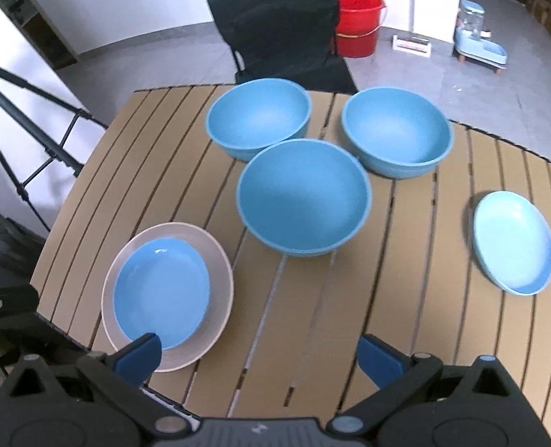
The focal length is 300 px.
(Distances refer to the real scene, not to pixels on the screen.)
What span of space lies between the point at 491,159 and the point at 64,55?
10.847 ft

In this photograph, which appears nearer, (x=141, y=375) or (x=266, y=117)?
(x=141, y=375)

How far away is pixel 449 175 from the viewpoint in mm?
377

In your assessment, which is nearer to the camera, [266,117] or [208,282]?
[208,282]

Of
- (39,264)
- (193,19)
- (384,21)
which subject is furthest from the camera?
(193,19)

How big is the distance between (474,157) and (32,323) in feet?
3.233

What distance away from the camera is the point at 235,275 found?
365 millimetres

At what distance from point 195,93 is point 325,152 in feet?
1.125

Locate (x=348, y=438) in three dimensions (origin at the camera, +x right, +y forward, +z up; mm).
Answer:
(15, 46, -41)

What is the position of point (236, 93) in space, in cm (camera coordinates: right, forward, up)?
(-5.6, 42.5, 19.8)

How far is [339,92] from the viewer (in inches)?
31.37

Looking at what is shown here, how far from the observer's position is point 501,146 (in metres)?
0.387

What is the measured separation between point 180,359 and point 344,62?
917 millimetres

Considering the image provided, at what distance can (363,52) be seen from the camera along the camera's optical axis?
1233 millimetres

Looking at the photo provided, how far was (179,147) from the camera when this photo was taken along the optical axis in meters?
0.485

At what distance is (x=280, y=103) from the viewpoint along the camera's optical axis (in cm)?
43.1

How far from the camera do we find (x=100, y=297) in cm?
38.6

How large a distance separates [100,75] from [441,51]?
220.5 centimetres

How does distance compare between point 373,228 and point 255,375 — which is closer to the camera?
point 255,375

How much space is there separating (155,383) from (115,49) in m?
2.571

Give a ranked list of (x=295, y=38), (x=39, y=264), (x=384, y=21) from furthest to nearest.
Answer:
1. (x=384, y=21)
2. (x=295, y=38)
3. (x=39, y=264)

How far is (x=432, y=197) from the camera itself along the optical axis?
0.368 meters

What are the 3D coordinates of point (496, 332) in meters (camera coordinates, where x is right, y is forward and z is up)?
(0.272, 0.276, -0.120)
